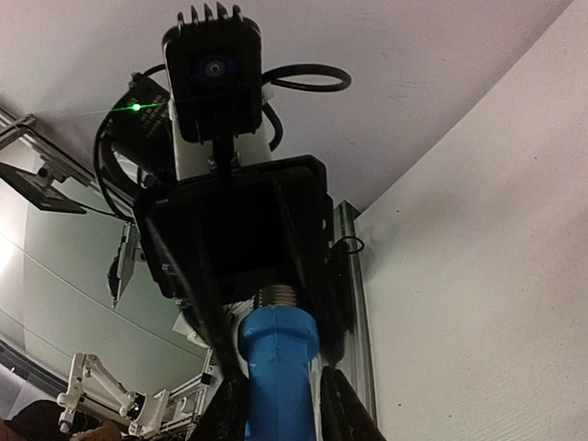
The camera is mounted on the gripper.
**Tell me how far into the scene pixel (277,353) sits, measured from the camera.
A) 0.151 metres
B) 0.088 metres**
B)

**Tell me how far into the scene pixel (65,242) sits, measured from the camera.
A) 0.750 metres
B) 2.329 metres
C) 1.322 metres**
C)

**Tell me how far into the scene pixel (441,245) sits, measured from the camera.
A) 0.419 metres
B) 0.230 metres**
A)

